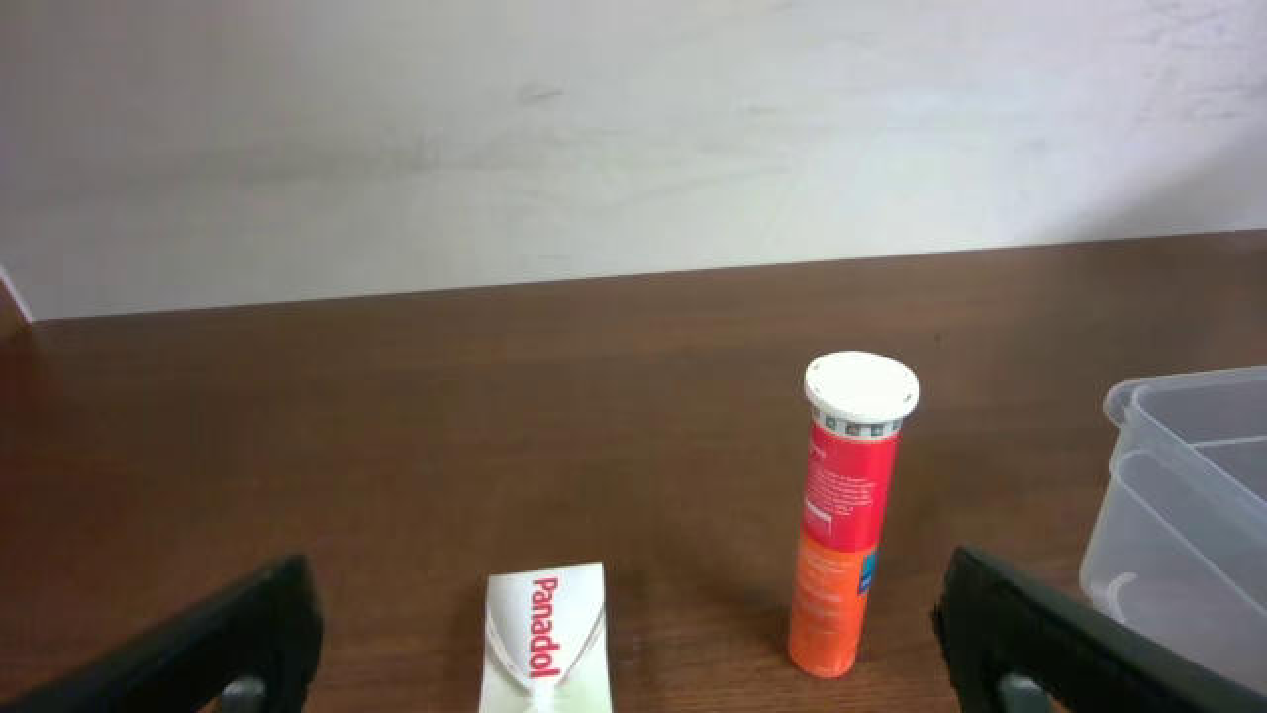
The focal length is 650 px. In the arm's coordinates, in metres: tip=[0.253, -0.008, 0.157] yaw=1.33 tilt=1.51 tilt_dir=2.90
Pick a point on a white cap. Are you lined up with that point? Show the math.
White cap: at (860, 385)
Going straight down, the gripper lands: below the picture
Gap right in the picture ≈ 0.070 m
Gap up in the picture ≈ 0.104 m
Picture right, in the arm's axes = (cos(yaw), sin(yaw)) = (cos(1.33), sin(1.33)) = (0.238, 0.971)
Picture up, in the arm's axes = (-sin(yaw), cos(yaw)) = (-0.971, 0.238)
Move = gap right * picture right + gap up * picture up = 0.070 * (0.238, 0.971) + 0.104 * (-0.971, 0.238) = (-0.084, 0.093) m
Target = tip + move = (0.253, -0.008) + (-0.084, 0.093) = (0.169, 0.085) m
Distance to move = sqrt((-0.084)^2 + 0.093^2) = 0.125 m
Lined up (within 0.02 m)? 0.125 >= 0.02, so no
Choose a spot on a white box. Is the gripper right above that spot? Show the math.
White box: at (543, 605)
Going straight down, the gripper lands: below the picture
Gap right in the picture ≈ -0.043 m
Gap up in the picture ≈ 0.111 m
Picture right, in the arm's axes = (cos(yaw), sin(yaw)) = (cos(1.33), sin(1.33)) = (0.238, 0.971)
Picture up, in the arm's axes = (-sin(yaw), cos(yaw)) = (-0.971, 0.238)
Move = gap right * picture right + gap up * picture up = -0.043 * (0.238, 0.971) + 0.111 * (-0.971, 0.238) = (-0.118, -0.015) m
Target = tip + move = (0.253, -0.008) + (-0.118, -0.015) = (0.135, -0.023) m
Distance to move = sqrt((-0.118)^2 + (-0.015)^2) = 0.119 m
Lined up (within 0.02 m)? 0.119 >= 0.02, so no
